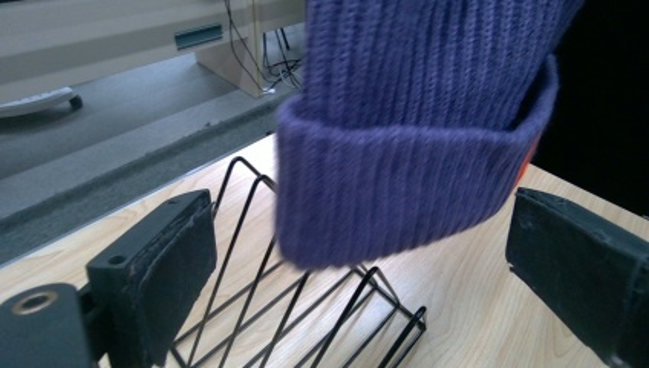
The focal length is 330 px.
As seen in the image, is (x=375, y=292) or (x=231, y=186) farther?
(x=231, y=186)

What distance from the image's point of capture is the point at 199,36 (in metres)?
1.329

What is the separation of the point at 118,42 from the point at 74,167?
0.511 m

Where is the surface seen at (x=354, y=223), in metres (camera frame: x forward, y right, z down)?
(0.099, 0.009, 0.012)

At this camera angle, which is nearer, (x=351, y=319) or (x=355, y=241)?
(x=355, y=241)

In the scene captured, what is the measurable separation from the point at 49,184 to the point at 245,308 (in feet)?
4.228

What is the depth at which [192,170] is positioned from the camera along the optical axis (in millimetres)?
1307

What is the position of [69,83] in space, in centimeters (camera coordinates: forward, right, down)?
(108.5, -83.8, -32.9)

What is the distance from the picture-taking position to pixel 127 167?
1283 millimetres

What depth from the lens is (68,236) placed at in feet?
1.220

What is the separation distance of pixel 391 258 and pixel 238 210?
19.9 cm

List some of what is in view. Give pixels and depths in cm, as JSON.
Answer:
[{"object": "cuff", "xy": [397, 200], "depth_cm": 9.9}]

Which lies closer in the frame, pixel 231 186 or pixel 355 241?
pixel 355 241

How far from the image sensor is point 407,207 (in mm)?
102

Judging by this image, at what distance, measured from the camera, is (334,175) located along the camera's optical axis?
0.296 feet

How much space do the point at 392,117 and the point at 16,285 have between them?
16.52 inches

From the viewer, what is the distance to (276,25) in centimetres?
162.7

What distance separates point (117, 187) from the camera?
3.962ft
